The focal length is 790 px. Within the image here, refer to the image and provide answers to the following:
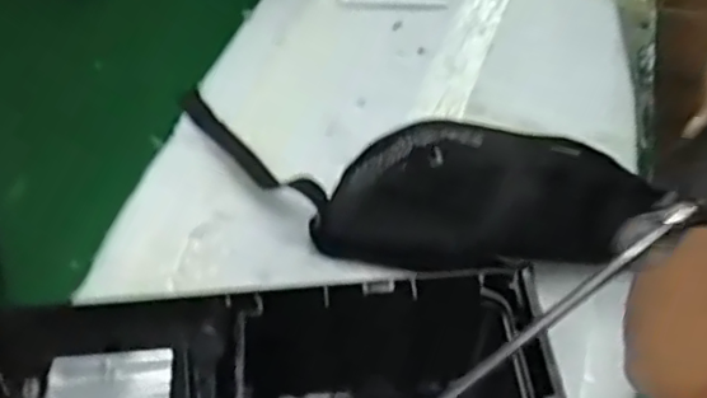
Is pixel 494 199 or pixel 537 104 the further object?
pixel 537 104

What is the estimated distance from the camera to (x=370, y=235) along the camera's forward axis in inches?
25.53

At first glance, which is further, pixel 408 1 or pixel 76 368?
pixel 408 1

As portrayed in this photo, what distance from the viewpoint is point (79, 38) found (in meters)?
0.838

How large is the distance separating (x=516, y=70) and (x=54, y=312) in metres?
0.658

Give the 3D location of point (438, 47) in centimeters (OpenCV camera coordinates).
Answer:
(9.6, -17.1, 89.8)

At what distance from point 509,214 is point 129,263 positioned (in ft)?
1.007

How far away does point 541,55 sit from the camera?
958mm

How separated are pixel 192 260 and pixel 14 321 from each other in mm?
219

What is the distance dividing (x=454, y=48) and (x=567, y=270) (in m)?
0.337

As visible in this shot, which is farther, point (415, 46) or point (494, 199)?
point (415, 46)

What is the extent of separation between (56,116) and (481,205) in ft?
1.653

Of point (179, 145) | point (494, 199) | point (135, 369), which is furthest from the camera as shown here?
point (179, 145)

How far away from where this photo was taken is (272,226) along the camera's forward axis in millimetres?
672

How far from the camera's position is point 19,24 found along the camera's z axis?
822mm

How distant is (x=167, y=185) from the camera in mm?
690

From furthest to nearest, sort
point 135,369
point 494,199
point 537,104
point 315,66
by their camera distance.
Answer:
point 537,104 > point 315,66 > point 494,199 > point 135,369

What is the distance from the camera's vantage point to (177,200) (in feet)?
2.237

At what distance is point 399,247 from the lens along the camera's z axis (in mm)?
648

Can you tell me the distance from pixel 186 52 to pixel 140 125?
4.08 inches

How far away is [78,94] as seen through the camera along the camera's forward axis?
865mm

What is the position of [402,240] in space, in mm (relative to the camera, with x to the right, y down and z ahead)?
(40, 34, 648)

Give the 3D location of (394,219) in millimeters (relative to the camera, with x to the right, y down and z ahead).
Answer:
(34, 17, 648)
